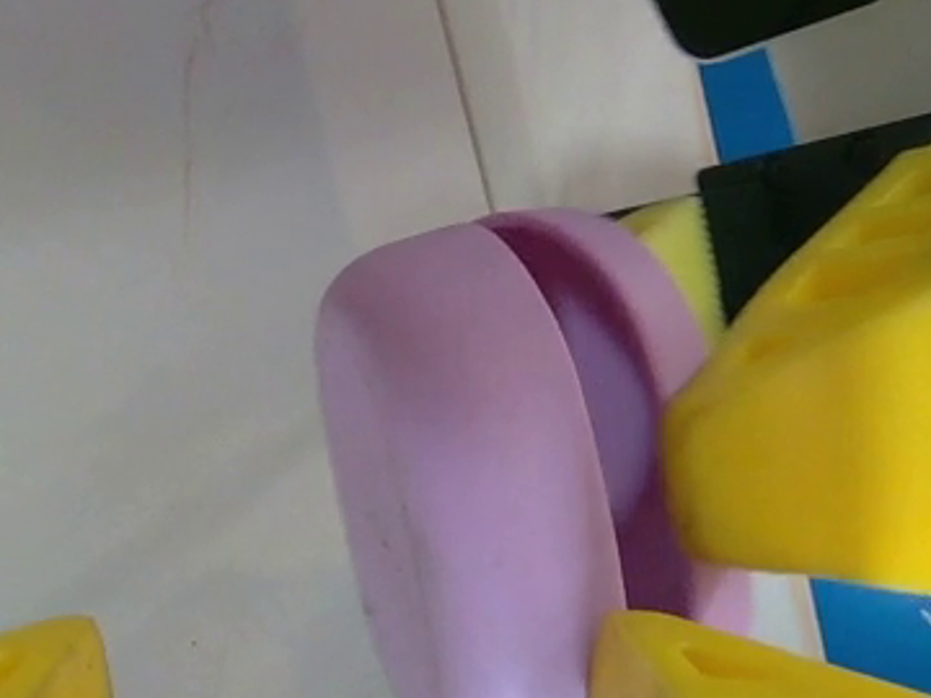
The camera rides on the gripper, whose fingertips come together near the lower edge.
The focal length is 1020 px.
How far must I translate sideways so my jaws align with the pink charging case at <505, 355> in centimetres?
right by 1.5 centimetres
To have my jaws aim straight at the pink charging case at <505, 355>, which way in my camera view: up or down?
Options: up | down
up
